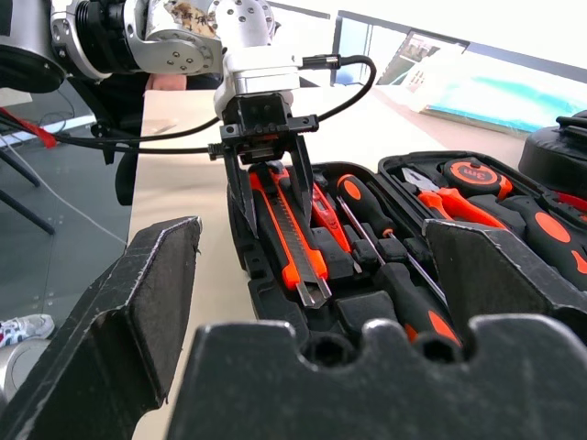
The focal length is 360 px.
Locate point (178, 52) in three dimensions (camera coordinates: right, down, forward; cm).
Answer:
(-8.9, -13.2, 28.8)

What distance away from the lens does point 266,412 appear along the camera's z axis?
0.039 metres

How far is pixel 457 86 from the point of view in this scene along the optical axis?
64.0 centimetres

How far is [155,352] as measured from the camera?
0.065m

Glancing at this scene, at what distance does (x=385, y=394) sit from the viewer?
41 millimetres

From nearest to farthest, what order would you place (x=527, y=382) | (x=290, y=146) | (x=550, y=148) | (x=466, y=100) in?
(x=527, y=382)
(x=290, y=146)
(x=550, y=148)
(x=466, y=100)

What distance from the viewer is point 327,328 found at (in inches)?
8.14

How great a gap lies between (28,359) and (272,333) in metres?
0.361

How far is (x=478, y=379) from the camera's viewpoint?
42 millimetres

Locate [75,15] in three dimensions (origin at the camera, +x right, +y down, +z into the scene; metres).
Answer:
(-0.164, -0.155, 0.273)

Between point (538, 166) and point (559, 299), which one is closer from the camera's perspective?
point (559, 299)

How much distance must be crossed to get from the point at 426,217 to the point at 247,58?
0.575 ft

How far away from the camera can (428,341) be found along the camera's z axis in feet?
0.162

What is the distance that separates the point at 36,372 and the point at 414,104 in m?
0.625

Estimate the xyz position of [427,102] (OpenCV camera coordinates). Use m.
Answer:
(0.220, -0.184, 0.576)

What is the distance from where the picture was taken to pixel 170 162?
399 mm

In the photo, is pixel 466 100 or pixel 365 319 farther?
pixel 466 100

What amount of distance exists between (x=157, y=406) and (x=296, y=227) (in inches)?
7.03

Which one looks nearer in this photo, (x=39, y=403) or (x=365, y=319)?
(x=39, y=403)

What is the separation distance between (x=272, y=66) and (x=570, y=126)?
33.6cm

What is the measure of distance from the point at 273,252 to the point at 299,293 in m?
0.034

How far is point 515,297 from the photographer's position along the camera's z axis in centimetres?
6.5

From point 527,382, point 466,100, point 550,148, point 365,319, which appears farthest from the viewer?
point 466,100
